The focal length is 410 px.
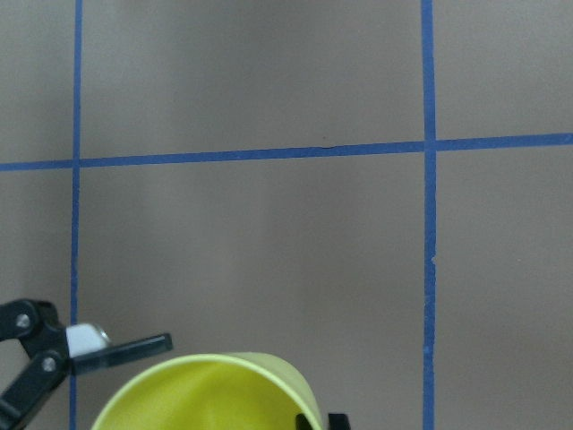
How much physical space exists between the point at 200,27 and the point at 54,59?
0.661 feet

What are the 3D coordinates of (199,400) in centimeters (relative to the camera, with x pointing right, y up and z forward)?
(-4.3, -9.3, 20.4)

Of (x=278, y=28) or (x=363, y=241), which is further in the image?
(x=278, y=28)

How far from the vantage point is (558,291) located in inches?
13.54

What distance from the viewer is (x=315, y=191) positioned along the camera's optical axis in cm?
40.6

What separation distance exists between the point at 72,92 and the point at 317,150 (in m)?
0.31

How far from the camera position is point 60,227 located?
496mm

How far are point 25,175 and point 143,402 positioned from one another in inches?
17.62

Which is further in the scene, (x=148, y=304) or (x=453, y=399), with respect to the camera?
(x=148, y=304)

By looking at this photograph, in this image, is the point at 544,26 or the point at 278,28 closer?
the point at 544,26

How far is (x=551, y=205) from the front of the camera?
347 mm

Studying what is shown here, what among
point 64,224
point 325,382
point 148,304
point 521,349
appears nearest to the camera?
point 521,349

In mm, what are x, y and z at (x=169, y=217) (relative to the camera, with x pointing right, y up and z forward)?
(-128, -4, 453)

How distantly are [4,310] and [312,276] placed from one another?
0.25m

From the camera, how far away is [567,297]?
0.34 metres

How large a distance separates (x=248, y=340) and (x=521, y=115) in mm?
330

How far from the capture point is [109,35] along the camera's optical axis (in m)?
0.48

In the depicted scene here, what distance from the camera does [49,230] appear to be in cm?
50.0

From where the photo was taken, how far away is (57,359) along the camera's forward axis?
24.9 cm

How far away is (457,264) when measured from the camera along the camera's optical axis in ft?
1.20

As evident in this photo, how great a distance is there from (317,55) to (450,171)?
6.71 inches

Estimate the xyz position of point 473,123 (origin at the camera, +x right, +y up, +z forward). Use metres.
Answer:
(0.165, 0.080, 0.366)

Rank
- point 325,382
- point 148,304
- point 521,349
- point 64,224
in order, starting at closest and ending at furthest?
1. point 521,349
2. point 325,382
3. point 148,304
4. point 64,224
